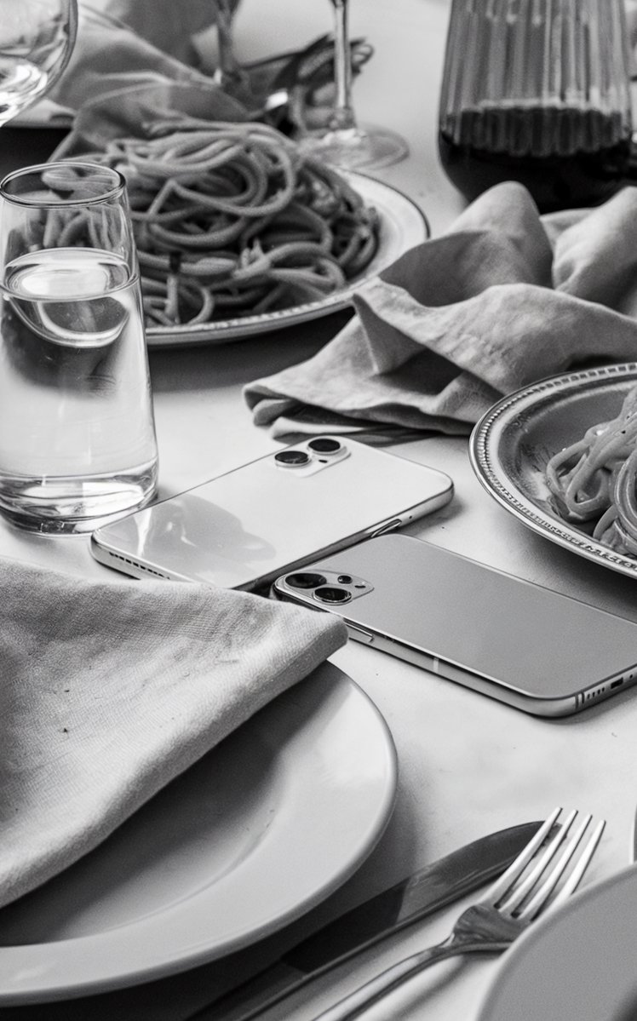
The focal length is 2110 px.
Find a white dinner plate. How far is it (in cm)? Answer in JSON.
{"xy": [389, 248], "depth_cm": 112.0}
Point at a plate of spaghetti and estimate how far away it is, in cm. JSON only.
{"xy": [251, 229], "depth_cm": 108.6}
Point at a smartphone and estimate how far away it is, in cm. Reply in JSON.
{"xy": [272, 514], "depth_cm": 86.6}
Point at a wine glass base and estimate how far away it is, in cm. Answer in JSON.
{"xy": [356, 147], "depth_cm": 134.5}
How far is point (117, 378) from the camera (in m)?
0.857
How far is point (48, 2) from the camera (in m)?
0.791
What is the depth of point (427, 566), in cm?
82.5
